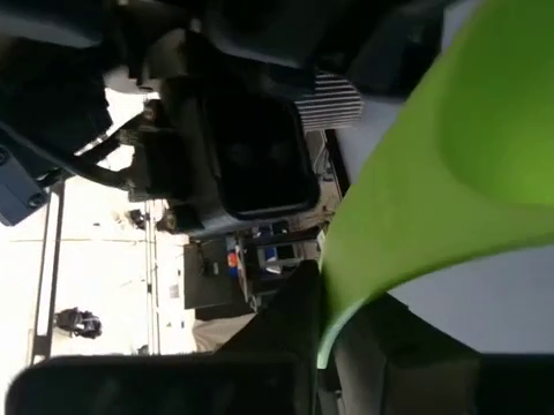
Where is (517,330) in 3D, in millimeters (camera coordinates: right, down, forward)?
(182, 93, 274)

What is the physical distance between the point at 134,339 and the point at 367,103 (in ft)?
10.170

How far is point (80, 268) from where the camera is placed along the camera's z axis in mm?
2968

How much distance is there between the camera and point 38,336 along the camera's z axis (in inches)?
99.16

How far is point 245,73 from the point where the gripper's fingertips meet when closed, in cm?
6.9

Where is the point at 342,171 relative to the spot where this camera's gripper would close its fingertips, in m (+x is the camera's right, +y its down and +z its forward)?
(0.099, -0.083, 0.533)

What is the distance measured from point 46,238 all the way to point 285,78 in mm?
3177

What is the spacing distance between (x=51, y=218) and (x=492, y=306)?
3167 mm

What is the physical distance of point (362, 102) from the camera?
510 mm

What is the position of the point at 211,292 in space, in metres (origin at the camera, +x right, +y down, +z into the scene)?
(-0.585, 0.763, 3.377)

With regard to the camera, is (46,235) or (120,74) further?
(46,235)

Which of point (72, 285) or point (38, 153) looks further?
point (72, 285)

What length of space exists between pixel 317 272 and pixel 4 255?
3093 millimetres

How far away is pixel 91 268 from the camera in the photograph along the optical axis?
9.920 feet

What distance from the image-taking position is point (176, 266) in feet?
11.185

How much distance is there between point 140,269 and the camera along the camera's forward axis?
10.733 ft

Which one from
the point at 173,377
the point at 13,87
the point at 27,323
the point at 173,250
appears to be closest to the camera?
the point at 173,377

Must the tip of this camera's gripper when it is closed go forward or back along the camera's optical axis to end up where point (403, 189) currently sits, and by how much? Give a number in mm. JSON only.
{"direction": "back", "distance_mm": 34}

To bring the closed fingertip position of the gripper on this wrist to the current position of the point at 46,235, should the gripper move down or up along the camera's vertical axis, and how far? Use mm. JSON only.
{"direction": "down", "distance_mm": 189}

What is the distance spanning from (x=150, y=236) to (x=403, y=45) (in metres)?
3.534

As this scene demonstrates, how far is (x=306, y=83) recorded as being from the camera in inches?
4.71

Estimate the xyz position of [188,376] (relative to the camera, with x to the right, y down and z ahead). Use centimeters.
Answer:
(-0.8, 1.6, 3.6)

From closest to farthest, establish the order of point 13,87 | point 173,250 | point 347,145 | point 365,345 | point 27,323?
point 365,345
point 13,87
point 347,145
point 27,323
point 173,250

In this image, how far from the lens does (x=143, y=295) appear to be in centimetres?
321.5

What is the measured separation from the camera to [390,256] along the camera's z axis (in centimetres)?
7.0

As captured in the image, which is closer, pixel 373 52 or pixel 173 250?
pixel 373 52

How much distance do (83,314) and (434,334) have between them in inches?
128.74
